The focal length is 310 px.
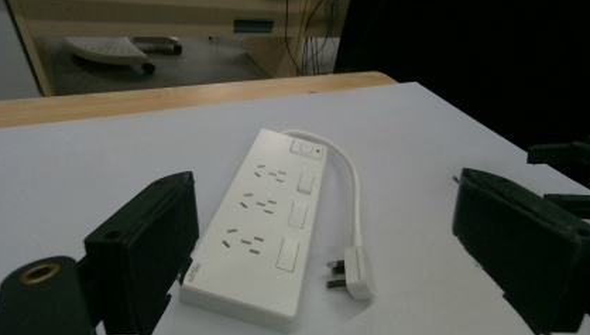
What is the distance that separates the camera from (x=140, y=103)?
1.444 ft

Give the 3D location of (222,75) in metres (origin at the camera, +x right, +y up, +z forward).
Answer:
(-0.431, 0.545, 1.815)

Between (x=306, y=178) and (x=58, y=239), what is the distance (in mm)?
222

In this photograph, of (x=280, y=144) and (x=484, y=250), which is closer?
(x=484, y=250)

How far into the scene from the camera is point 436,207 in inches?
14.52

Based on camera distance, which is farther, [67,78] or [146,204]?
[67,78]

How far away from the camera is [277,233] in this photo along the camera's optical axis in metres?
0.261

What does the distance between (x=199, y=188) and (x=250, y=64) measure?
6.043ft

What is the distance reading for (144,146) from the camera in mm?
346

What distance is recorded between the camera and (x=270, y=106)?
1.531ft

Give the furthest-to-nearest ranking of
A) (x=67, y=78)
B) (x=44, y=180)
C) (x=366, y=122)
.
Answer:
1. (x=67, y=78)
2. (x=366, y=122)
3. (x=44, y=180)

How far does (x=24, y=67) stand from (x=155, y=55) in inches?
32.52

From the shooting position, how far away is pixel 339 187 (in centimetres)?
36.1

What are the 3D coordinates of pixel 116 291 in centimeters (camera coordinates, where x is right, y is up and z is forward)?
(-3.6, -2.5, 6.1)

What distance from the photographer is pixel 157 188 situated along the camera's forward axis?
82 millimetres

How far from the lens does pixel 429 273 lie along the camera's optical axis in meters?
0.293

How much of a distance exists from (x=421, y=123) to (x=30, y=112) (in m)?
0.568

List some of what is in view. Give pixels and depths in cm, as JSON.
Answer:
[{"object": "strip", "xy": [266, 224], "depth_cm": 26.7}]
